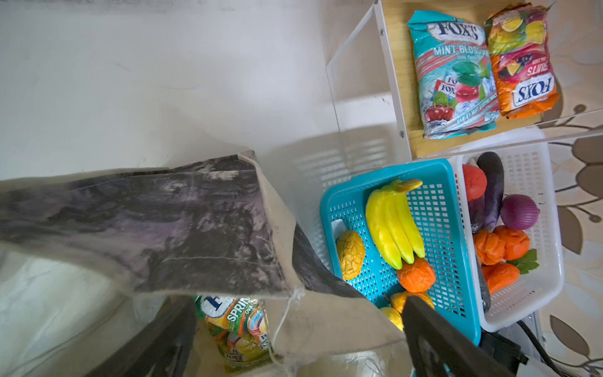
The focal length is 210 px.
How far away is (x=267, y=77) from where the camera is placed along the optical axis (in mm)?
393

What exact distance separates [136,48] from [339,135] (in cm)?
37.3

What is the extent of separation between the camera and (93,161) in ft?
1.047

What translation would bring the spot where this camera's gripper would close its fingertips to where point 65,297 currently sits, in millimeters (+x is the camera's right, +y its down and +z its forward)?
(-127, 5, 19)

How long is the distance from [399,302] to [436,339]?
428 mm

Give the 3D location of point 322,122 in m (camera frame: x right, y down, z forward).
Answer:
(0.042, -0.123, 0.422)

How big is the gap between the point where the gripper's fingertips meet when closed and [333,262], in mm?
278

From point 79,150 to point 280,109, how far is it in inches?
12.52

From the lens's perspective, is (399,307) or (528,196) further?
(528,196)

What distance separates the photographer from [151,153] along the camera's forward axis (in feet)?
1.117

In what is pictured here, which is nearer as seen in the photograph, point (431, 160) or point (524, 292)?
point (431, 160)

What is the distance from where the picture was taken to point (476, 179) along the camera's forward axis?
17.47 inches

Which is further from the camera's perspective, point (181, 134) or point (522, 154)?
point (522, 154)

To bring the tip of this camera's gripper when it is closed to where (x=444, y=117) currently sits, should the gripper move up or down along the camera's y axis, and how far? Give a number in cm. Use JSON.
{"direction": "up", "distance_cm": 13.4}

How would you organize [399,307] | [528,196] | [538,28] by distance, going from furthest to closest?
[528,196] > [399,307] > [538,28]

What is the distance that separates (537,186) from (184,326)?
2.267 feet

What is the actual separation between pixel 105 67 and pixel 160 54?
0.081 metres

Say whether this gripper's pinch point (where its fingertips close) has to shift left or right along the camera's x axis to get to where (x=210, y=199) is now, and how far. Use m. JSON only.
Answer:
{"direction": "left", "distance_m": 0.077}

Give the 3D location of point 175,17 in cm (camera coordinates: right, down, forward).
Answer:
(-21.1, -26.9, 35.3)

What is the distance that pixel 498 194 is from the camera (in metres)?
0.481

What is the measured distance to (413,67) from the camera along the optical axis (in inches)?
11.11

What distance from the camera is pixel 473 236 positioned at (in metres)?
0.485

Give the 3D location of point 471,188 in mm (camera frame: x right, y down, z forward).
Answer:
(359, 1, 442)

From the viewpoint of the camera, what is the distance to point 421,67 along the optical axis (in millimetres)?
269

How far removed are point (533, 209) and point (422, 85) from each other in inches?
16.20

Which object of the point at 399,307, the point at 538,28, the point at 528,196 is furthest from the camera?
the point at 528,196

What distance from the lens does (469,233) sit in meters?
0.390
